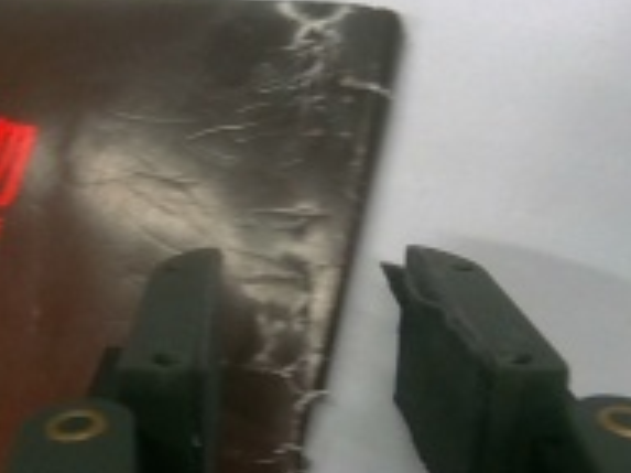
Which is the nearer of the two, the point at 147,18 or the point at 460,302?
the point at 460,302

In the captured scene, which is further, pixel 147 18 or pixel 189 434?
pixel 147 18

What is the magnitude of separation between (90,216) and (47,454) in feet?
0.226

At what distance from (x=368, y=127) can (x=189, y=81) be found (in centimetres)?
3.4

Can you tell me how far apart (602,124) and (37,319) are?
98 mm

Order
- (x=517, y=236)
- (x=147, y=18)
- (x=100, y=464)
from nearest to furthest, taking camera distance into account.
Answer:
1. (x=100, y=464)
2. (x=517, y=236)
3. (x=147, y=18)

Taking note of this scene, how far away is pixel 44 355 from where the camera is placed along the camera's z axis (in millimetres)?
116

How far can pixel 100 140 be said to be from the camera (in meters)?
0.131

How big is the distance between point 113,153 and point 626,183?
86 mm

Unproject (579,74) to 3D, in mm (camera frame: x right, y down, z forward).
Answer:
(43, -27, 123)

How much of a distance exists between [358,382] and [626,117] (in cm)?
6.0

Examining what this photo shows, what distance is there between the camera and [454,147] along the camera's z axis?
0.122 m

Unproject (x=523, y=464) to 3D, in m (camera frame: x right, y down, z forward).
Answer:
(0.021, 0.023, 0.074)

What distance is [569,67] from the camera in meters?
0.124

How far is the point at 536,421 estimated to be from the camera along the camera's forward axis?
73 mm

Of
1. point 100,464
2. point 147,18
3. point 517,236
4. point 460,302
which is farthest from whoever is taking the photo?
point 147,18

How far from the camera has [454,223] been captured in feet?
0.384

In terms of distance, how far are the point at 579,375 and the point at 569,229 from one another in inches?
0.88

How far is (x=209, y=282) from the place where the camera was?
0.095 meters

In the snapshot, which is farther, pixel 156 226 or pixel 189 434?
pixel 156 226

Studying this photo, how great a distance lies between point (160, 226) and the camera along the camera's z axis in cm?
12.3

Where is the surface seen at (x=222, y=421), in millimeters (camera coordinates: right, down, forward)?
(-14, 28, 108)

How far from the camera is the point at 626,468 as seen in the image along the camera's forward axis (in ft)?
0.210
